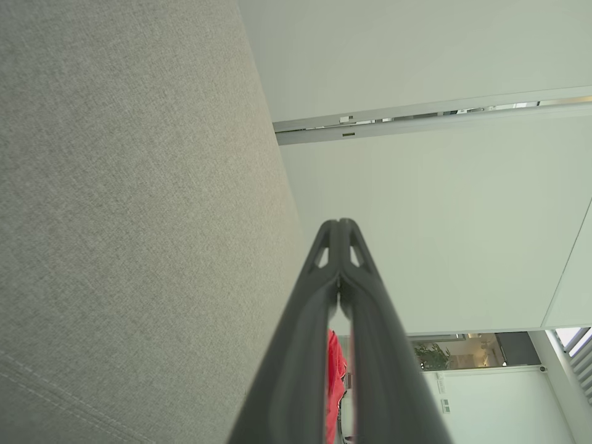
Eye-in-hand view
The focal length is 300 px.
what depth is the spot at pixel [290, 113] at
(A) 1827 millimetres (B) 2700 millimetres (C) 837 millimetres (D) 1237 millimetres
-> C
As seen in the photo, which lies farther from the camera: the spot at pixel [441, 320] or the spot at pixel [375, 47]?
(A) the spot at pixel [375, 47] (B) the spot at pixel [441, 320]
-> B
Is the separation between the spot at pixel [450, 86] and the camera under 600 millimetres?
(A) Yes (B) No
-> B
I'm trying to figure out how much farther back the spot at pixel [275, 61] is than the spot at pixel [255, 86]. Any idea?
(A) 439 millimetres (B) 628 millimetres (C) 307 millimetres (D) 215 millimetres
-> C
